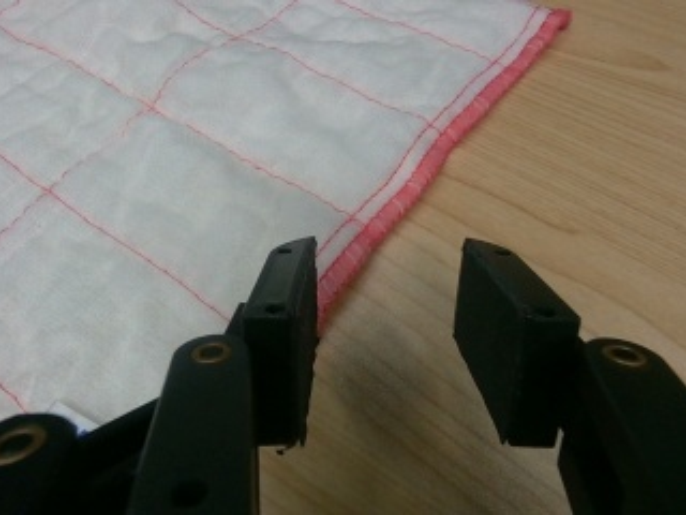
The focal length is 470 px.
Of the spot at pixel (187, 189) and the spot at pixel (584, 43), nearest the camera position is the spot at pixel (187, 189).
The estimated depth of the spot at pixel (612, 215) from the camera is 5.7 inches.
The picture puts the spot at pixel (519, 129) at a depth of 6.4 inches.
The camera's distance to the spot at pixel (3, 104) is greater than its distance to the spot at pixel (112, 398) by 2.0 inches.
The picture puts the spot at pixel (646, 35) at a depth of 7.5 inches.
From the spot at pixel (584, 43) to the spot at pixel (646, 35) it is 1.1 inches.
